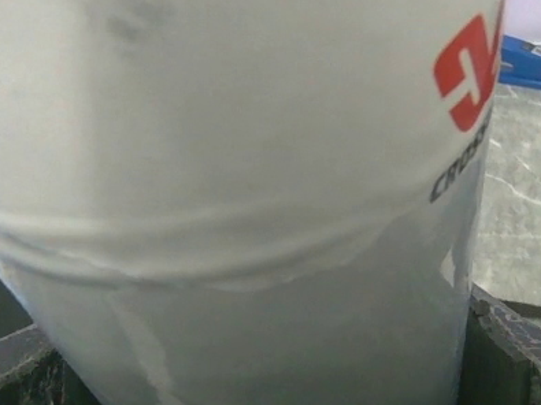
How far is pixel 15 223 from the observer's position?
0.208 feet

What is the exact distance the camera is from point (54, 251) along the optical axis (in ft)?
0.213

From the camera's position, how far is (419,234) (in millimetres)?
70

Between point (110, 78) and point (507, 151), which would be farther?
point (507, 151)

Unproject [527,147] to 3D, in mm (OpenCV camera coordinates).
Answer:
(258, -56, 570)

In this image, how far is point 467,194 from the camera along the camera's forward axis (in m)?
0.073

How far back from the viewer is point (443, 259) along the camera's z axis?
7.6cm

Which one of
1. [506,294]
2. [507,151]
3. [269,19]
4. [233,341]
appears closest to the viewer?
[269,19]

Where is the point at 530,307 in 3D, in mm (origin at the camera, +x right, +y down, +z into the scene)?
(205, 82, 445)

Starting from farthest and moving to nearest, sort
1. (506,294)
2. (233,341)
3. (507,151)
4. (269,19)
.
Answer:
(507,151)
(506,294)
(233,341)
(269,19)

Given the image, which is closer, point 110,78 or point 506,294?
point 110,78

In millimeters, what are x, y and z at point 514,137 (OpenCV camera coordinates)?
(251, -67, 586)

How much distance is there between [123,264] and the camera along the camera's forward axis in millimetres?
64

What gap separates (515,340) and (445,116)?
4.9cm

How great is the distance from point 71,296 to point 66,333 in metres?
0.010

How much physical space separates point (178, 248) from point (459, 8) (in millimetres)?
37

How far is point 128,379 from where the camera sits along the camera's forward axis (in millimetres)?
81

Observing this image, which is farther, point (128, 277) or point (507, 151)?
point (507, 151)

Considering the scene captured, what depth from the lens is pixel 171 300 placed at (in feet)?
0.219

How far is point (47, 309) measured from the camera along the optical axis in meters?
0.074

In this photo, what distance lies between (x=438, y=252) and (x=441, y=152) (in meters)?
0.016

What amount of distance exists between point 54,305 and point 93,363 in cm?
1.2

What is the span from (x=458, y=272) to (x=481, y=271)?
42.9 cm
